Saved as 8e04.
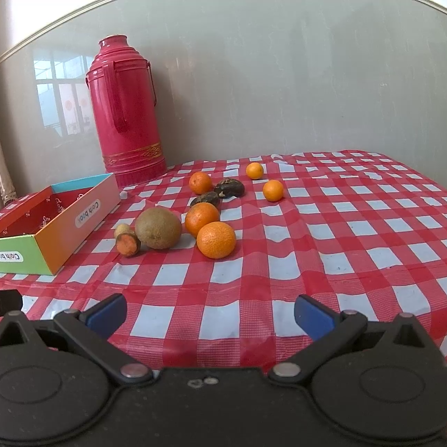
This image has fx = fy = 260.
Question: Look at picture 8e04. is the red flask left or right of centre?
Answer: left

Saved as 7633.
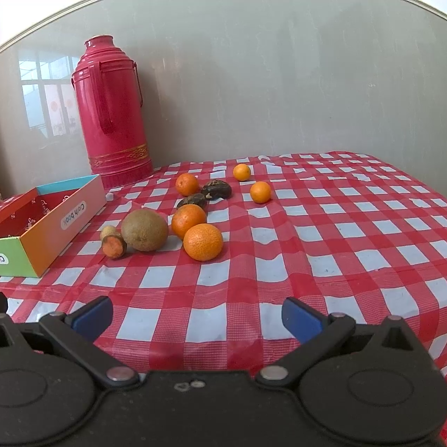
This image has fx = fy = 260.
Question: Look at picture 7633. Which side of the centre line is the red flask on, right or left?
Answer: left

